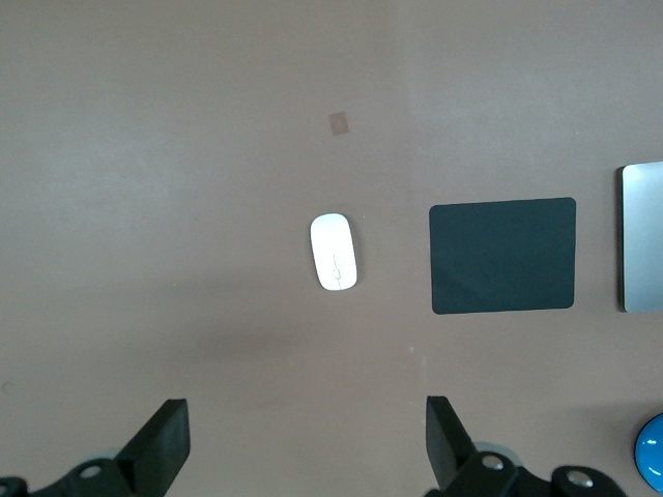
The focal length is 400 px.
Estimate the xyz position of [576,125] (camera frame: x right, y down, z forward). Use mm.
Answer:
(333, -175, 548)

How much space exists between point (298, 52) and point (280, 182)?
181 millimetres

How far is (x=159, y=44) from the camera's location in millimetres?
562

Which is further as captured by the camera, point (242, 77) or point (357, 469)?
point (357, 469)

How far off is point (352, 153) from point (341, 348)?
0.292 meters

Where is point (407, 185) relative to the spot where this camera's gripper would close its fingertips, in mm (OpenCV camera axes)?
(114, -158, 410)

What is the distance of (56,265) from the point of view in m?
0.624

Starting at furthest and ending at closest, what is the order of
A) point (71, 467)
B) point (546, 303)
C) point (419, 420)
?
point (71, 467) → point (419, 420) → point (546, 303)

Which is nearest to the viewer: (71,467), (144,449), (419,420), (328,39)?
(144,449)

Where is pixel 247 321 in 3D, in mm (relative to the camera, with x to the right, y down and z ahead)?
(-135, 106, 620)

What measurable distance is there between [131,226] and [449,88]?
0.505 m

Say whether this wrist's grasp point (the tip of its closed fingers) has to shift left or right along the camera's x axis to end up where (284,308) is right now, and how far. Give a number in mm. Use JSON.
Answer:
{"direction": "left", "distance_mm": 66}

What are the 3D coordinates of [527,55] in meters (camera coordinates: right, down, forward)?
(0.261, -0.267, 0.537)

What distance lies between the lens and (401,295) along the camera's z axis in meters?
0.600

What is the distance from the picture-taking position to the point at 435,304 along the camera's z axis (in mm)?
599

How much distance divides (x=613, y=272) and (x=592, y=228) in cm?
7.4

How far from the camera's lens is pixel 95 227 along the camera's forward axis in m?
0.610

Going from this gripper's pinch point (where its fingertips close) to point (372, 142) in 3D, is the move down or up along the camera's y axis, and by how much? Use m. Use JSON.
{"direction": "up", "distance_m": 0.219}

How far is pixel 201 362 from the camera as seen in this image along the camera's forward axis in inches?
25.02

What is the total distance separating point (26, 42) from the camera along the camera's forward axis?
0.572m

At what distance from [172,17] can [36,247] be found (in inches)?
15.98

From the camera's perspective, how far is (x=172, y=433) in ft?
0.446

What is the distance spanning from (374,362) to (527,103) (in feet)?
1.421

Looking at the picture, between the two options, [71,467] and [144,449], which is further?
[71,467]

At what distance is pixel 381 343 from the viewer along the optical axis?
61.3 cm

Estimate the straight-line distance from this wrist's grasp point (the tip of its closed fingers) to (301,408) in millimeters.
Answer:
511
